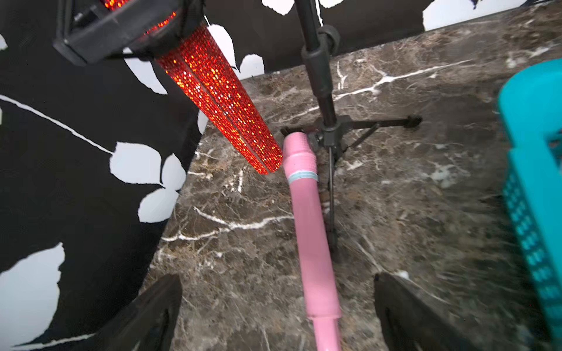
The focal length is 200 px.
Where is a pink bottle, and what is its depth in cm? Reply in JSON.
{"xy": [299, 157], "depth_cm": 24.5}
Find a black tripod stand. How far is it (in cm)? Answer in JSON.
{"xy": [328, 129], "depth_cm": 20.4}
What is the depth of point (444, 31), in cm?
30.3
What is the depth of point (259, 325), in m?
0.215
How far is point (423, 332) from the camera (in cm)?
6.4
